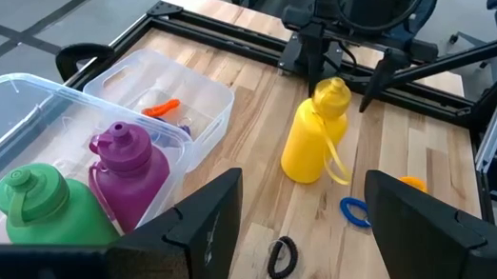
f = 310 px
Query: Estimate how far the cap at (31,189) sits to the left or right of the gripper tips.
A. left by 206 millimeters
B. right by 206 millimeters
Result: A. left by 206 millimeters
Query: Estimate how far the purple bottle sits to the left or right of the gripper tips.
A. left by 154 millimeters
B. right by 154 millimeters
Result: A. left by 154 millimeters
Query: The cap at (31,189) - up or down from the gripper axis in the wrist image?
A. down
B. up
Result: A. down
